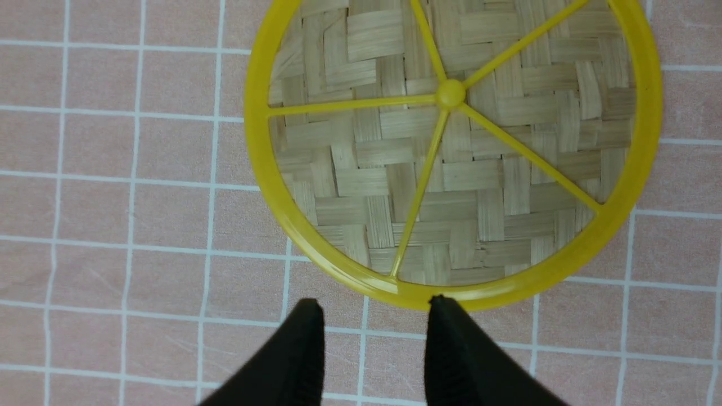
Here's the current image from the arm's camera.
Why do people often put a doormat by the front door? It lets people wipe dirt and water off their shoes before coming inside.
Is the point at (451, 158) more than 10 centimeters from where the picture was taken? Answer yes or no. Yes
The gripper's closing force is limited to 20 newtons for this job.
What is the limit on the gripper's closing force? The closing force is limited to 20 newtons.
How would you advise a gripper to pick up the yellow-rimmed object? Grip it gently by its outer rim, avoiding the thin spokes.
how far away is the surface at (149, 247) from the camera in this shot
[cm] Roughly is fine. 30 centimeters
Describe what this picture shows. A round object with a yellow rim, five yellow spokes and a woven, straw-coloured surface lies on pinkish tiles with pale lines, with two dark gripper fingers at the bottom edge.
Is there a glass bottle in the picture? No, there is no glass bottle in view.
